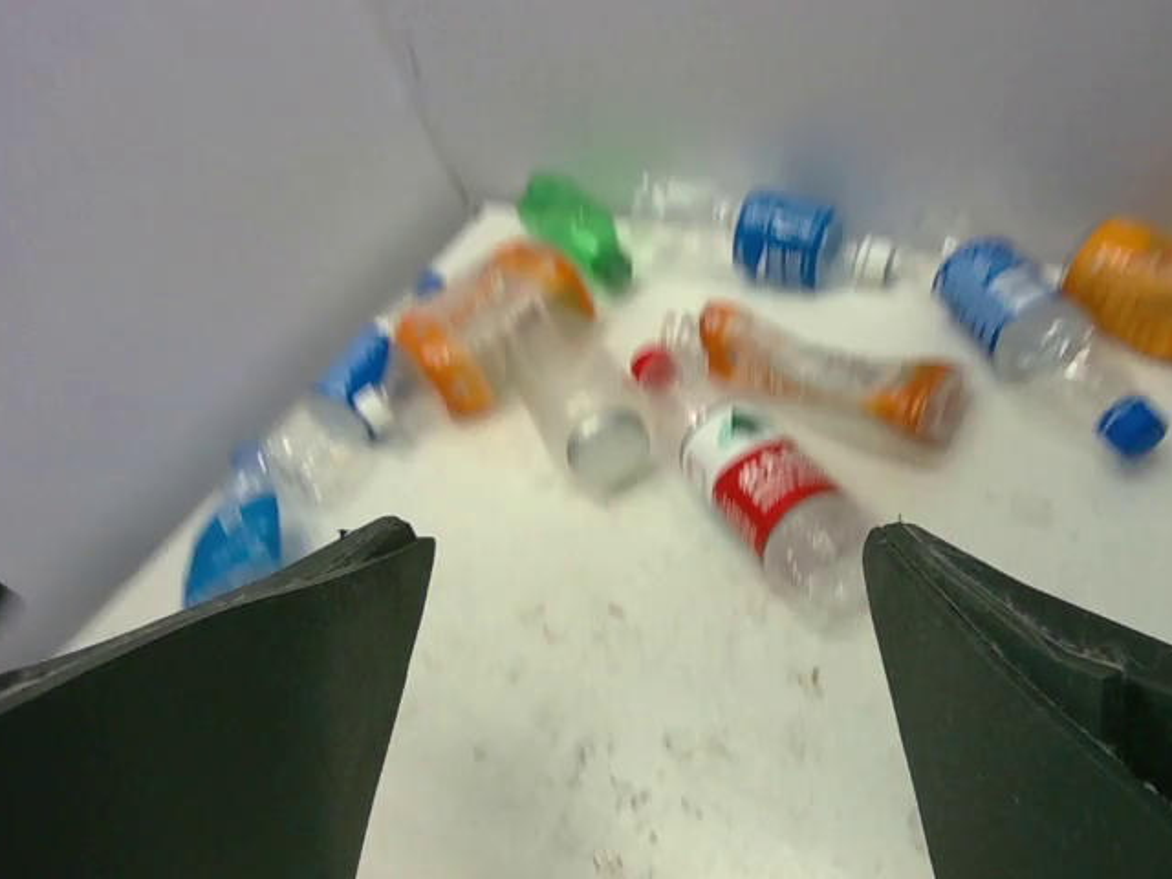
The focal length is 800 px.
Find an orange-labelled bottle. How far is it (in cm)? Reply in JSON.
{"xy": [453, 330], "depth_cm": 64.0}
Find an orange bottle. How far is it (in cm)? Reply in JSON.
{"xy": [1160, 297], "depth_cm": 47.0}
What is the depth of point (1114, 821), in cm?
7.0
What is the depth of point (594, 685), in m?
0.472
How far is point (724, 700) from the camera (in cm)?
44.3
